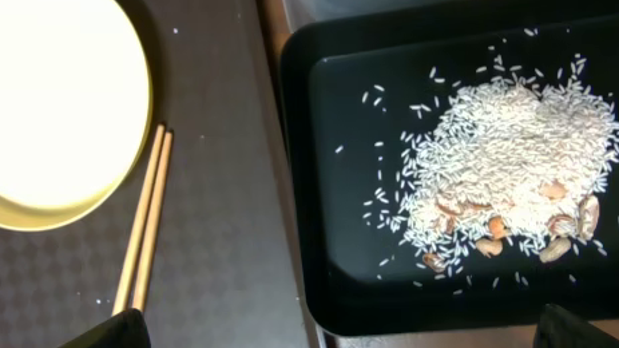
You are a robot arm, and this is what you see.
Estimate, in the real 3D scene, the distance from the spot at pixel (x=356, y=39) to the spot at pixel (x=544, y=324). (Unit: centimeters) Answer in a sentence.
The distance from the spot at pixel (x=356, y=39) to the spot at pixel (x=544, y=324) is 22.4 centimeters.
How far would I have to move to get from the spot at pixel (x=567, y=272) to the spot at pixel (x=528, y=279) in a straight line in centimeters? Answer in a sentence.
The spot at pixel (x=567, y=272) and the spot at pixel (x=528, y=279) are 2.4 centimeters apart.
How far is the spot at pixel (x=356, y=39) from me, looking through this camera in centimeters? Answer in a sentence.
From where the picture was taken, the spot at pixel (x=356, y=39) is about 27.8 centimeters away.
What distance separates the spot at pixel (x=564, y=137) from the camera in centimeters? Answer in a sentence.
From the viewpoint of this photo, the spot at pixel (x=564, y=137) is 26.3 centimeters away.
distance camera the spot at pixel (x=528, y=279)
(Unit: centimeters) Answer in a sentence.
The distance from the camera to the spot at pixel (x=528, y=279) is 26.7 centimeters.
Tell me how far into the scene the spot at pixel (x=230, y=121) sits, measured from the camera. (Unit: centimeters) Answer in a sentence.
In this image, the depth of the spot at pixel (x=230, y=121) is roughly 30.6 centimeters.
